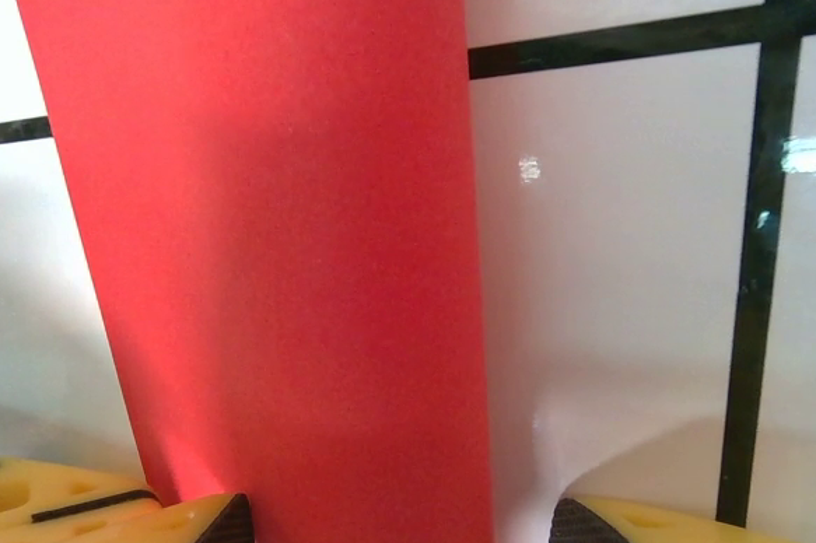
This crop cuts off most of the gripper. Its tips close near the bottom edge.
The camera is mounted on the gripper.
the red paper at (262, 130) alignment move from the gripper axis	Left 2 cm, up 6 cm
